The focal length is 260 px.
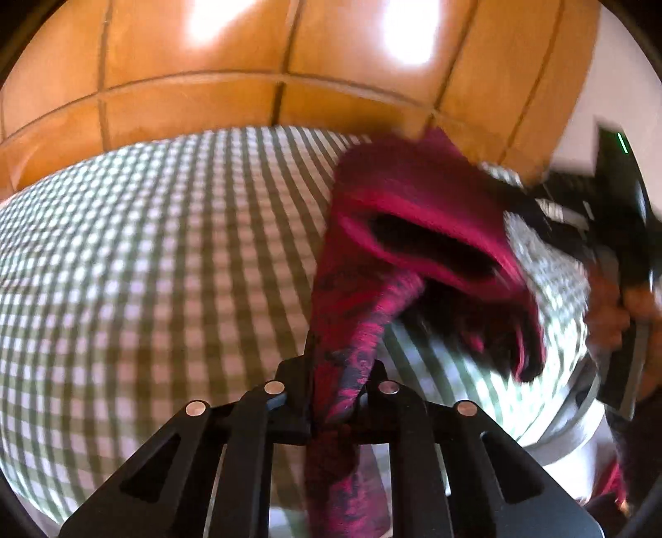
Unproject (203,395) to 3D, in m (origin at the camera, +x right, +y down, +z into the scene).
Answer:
(-0.083, 0.080, 0.141)

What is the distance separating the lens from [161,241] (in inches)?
8.44

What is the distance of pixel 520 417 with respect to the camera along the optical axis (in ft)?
0.566

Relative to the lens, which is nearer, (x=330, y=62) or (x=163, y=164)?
(x=163, y=164)

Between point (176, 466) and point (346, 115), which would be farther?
point (346, 115)

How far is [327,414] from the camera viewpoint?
0.242 ft

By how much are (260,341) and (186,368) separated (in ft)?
0.193

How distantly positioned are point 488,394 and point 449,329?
78 mm

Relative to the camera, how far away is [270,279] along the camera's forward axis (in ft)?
0.715

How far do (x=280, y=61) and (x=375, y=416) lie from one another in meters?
0.544

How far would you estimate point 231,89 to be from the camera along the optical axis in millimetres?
368

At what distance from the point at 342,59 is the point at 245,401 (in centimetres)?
56.6

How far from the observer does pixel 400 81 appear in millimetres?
435

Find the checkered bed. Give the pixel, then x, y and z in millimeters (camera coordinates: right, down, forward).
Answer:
(145,248), at (-181, -26, 203)

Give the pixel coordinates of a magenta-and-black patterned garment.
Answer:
(397,232)

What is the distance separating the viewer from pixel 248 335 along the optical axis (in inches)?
7.08

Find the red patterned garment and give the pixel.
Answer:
[413, 215]

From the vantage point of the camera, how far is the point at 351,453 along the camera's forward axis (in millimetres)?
69

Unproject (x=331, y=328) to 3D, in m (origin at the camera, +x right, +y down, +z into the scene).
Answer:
(0.001, 0.020, 0.096)

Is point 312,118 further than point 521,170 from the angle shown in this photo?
No
